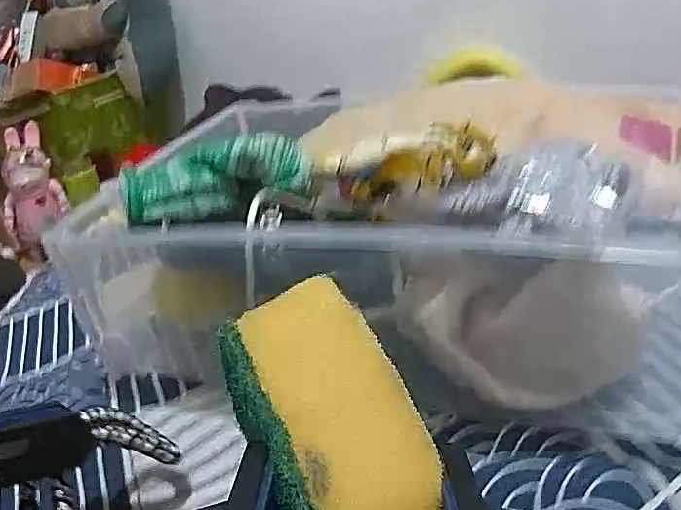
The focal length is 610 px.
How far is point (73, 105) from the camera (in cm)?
140.7
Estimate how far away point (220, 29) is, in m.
1.610
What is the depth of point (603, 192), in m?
0.158
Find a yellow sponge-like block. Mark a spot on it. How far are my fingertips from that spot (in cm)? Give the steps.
Where the fingertips would meet: at (354, 484), depth ≈ 12.9 cm
Yellow sponge-like block: at (308, 375), depth ≈ 11.6 cm
Forward = object depth - fingertip depth = 11.6 - 12.9 = -1.3 cm
Right of the fingertips ≈ -0.9 cm
Down from the fingertips ≈ -2.5 cm
Total distance = √(forward² + right² + down²) = √((-1.3)² + (-0.9)² + (-2.5)²) = 3.0 cm
